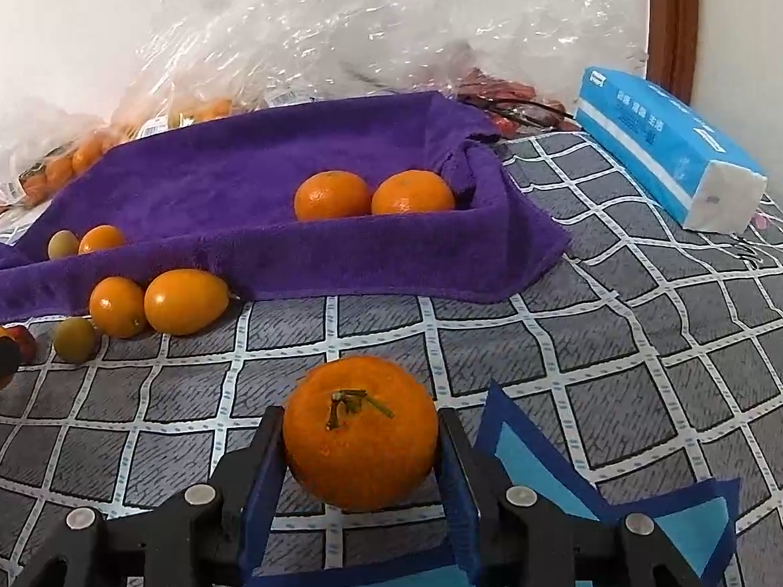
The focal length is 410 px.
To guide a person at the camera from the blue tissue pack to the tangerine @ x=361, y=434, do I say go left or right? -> left
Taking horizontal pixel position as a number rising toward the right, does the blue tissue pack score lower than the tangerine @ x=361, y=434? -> no
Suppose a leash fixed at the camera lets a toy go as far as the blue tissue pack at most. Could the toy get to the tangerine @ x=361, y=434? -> yes
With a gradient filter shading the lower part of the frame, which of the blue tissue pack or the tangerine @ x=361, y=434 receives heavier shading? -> the tangerine
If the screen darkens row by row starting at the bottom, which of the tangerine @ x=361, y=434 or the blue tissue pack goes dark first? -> the tangerine
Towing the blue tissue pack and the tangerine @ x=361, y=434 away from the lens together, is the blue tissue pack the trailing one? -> no
